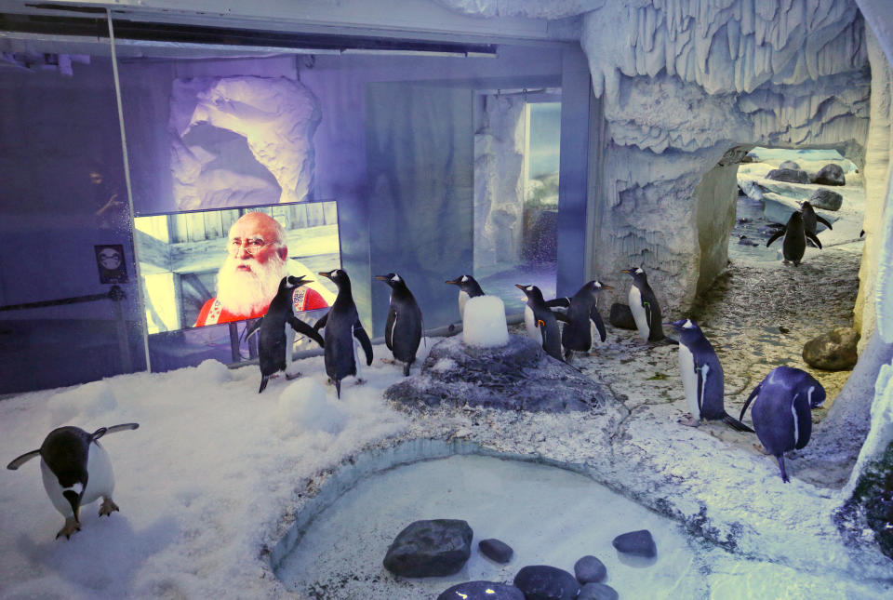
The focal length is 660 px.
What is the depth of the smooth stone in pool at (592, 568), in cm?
268.9
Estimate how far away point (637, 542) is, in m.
2.82
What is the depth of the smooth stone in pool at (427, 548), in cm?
273.0
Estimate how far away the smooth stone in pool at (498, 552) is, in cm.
281.3
